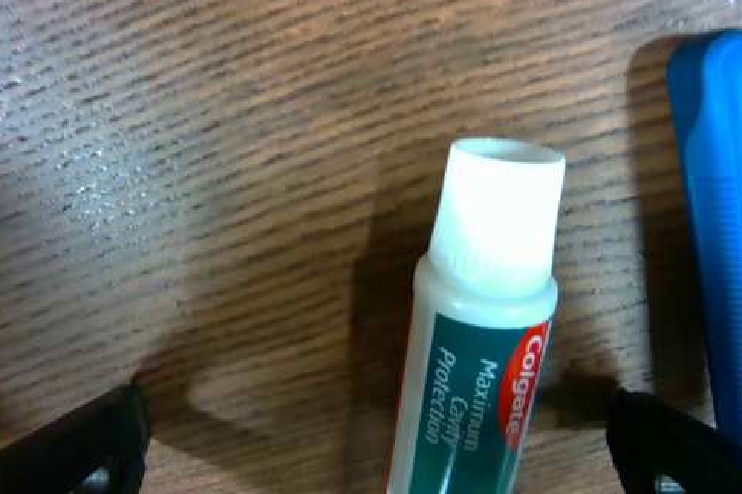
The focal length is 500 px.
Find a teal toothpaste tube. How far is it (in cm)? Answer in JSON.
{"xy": [484, 302], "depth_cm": 6.7}
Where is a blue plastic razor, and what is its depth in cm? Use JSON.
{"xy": [719, 83], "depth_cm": 6.8}
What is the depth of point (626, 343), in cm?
9.4
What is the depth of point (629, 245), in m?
0.087
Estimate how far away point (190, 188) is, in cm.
8.2
